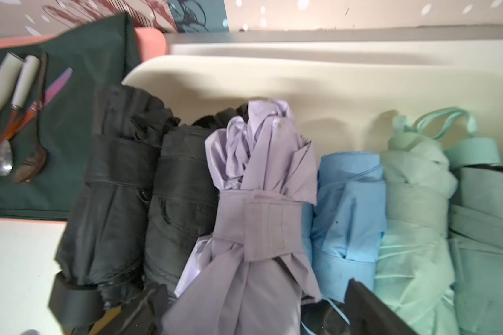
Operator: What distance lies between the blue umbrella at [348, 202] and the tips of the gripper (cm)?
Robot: 9.5 cm away.
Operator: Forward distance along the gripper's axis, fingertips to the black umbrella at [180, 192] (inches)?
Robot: Still 2.6 in.
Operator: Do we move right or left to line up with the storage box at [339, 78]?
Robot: Going by the photo, right.
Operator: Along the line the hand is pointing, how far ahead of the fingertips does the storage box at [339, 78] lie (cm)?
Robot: Looks like 14.8 cm.
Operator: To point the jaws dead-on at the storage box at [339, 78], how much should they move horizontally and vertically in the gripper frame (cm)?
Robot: Aligning the claw with the storage box at [339, 78] in the gripper's frame takes 7.9 cm right and 8.1 cm up.
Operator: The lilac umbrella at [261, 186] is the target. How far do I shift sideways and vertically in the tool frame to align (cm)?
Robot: It's 0.4 cm right and 2.6 cm up in the gripper's frame.
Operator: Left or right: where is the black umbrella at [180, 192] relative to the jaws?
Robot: That's left.
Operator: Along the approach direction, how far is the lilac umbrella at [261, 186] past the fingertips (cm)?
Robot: About 4.9 cm along the axis.
